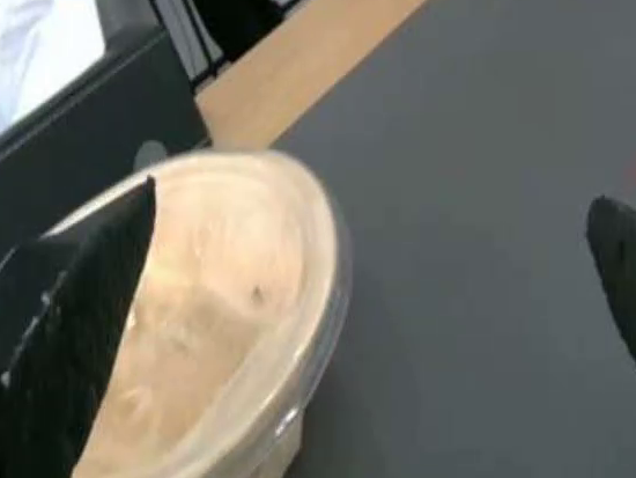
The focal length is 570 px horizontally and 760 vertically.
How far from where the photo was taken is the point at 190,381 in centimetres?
25.2

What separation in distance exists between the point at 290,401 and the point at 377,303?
110mm

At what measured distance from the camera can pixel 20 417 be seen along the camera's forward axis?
0.265 ft

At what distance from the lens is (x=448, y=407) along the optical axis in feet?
0.705

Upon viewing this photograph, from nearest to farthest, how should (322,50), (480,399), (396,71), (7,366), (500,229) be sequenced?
(7,366), (480,399), (500,229), (396,71), (322,50)

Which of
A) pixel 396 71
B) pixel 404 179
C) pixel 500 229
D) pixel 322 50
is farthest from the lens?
pixel 322 50

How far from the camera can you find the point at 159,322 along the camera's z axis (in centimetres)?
28.8

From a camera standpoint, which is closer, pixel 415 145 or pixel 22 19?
pixel 415 145

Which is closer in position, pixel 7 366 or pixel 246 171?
pixel 7 366

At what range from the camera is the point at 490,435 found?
0.199 m

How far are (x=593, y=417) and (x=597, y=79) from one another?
181 mm

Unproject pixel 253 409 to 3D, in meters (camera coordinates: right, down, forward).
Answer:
(-0.018, 0.036, 0.164)

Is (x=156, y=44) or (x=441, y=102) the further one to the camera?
(x=156, y=44)

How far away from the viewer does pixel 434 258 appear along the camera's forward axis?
0.275m

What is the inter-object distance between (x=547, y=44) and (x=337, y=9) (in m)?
0.335

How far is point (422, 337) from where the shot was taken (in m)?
0.245

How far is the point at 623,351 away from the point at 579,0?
0.256 meters

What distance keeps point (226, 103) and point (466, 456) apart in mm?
463

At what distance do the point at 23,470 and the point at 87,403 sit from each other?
1.9 centimetres

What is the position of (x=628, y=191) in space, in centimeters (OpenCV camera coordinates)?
(13.7, -1.6, 24.5)

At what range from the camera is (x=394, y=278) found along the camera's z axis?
0.915 ft

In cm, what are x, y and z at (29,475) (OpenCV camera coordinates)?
(-4.3, 2.6, 8.4)

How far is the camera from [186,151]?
0.509 meters
